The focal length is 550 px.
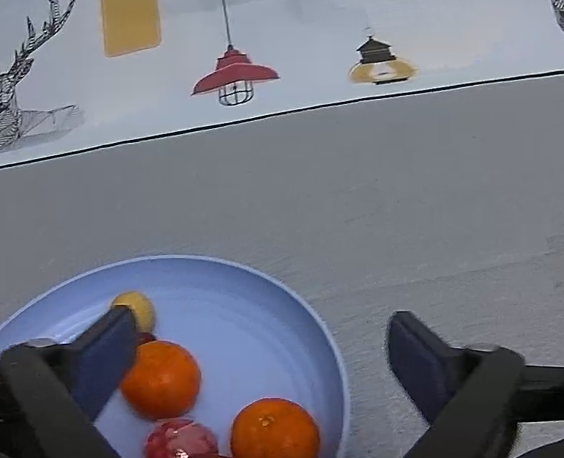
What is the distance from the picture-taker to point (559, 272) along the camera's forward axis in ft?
0.94

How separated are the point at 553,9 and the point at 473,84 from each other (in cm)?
16.8

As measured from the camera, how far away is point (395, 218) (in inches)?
13.65

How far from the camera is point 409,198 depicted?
1.182ft

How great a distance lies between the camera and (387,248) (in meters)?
0.33

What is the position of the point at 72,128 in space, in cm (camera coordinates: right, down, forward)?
(-20.3, -9.6, 49.9)

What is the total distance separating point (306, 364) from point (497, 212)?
0.17 m

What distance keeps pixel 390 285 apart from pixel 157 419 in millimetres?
145

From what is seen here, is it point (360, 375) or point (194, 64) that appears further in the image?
point (194, 64)

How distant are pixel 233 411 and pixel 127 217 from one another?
190 mm

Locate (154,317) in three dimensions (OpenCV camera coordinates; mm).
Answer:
(-69, 49, 291)

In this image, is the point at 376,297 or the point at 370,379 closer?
the point at 370,379

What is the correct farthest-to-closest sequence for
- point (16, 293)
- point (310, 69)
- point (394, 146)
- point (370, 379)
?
point (310, 69) > point (394, 146) > point (16, 293) > point (370, 379)

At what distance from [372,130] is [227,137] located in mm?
120

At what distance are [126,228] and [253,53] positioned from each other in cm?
23.6

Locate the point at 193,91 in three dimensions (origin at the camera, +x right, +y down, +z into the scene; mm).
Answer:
(-84, -129, 504)

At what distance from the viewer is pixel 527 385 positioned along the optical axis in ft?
0.28

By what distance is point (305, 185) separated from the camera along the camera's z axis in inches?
15.19

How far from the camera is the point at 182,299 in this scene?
0.30 metres

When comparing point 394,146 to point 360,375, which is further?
point 394,146

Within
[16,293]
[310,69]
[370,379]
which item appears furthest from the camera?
[310,69]

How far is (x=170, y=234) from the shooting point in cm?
36.6

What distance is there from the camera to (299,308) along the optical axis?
0.27 m
